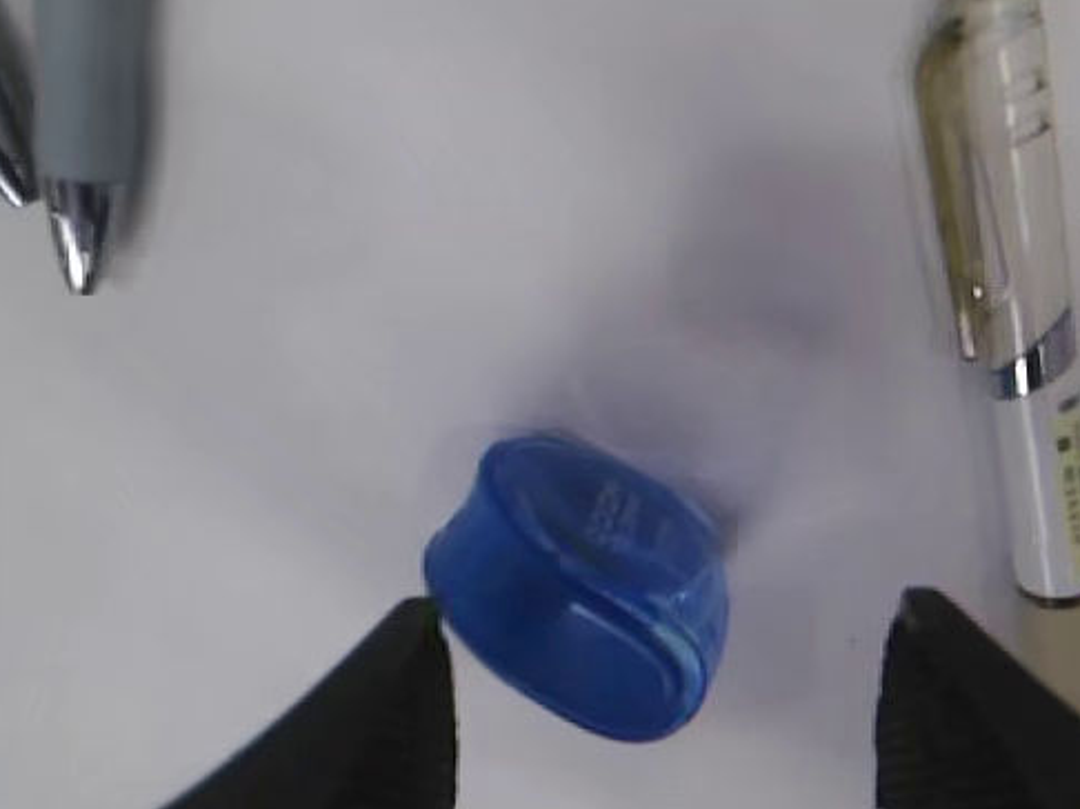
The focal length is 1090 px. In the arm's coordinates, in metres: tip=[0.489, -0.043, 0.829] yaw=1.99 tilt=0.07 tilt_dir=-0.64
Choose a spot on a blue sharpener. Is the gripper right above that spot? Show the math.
Blue sharpener: at (583, 612)
Going straight down, the gripper lands at: (665, 561)
Offset right in the image ≈ -0.009 m
Offset up in the image ≈ -0.003 m
Image right, in the arm's axes = (cos(yaw), sin(yaw)) = (cos(1.99), sin(1.99)) = (-0.407, 0.913)
Image up, in the arm's axes = (-sin(yaw), cos(yaw)) = (-0.913, -0.407)
Move = offset right * image right + offset up * image up = -0.009 * (-0.407, 0.913) + (-0.003) * (-0.913, -0.407) = (0.006, -0.007) m
Goal = tip + move = (0.489, -0.043) + (0.006, -0.007) = (0.495, -0.050) m
Length of the move = sqrt(0.006^2 + (-0.007)^2) = 0.009 m
Lined up (within 0.02 m)? 0.009 < 0.02, so yes
